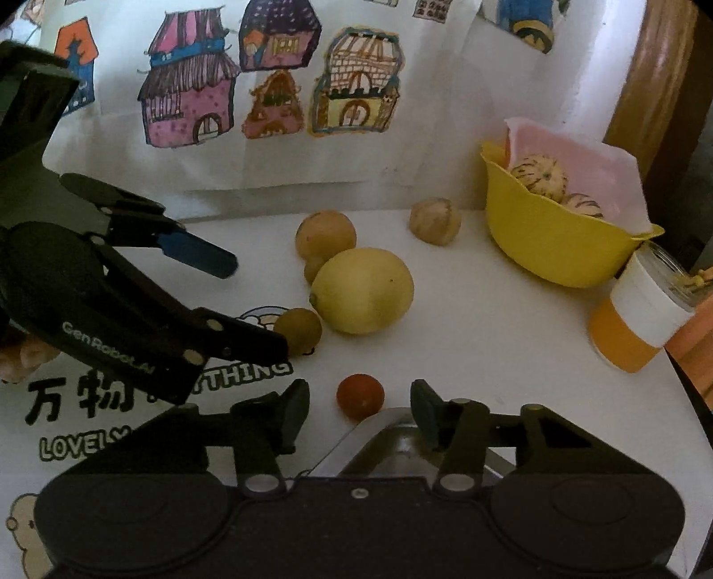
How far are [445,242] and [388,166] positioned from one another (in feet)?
0.31

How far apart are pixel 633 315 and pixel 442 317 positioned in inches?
6.81

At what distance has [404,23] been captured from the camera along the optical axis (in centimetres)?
20.4

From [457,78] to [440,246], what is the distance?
17.7cm

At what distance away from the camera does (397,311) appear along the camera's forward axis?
194 mm

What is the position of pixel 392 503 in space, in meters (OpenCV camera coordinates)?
(0.006, 0.035, 0.051)

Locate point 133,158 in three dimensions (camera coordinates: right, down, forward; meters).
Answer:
(-0.177, -0.116, 0.198)

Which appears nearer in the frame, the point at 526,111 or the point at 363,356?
the point at 363,356

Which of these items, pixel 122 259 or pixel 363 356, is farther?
pixel 363 356

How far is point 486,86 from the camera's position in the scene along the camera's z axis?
0.919 ft

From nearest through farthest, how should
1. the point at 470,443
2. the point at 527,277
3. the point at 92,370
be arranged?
the point at 470,443
the point at 92,370
the point at 527,277

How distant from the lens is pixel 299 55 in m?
0.19

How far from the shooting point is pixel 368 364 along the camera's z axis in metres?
0.20

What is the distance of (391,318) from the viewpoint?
7.66 inches

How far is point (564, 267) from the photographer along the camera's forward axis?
0.27 metres

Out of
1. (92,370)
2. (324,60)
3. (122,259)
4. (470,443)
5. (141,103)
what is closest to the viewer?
(470,443)

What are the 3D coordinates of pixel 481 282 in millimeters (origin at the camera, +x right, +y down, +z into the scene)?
(111, -21, 288)

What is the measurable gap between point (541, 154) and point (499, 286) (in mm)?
138

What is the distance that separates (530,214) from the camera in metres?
0.25

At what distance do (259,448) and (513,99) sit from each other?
411mm

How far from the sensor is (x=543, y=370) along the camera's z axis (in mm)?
225

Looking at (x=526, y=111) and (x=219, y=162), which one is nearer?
(x=219, y=162)

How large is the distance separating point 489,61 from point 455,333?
0.28 metres
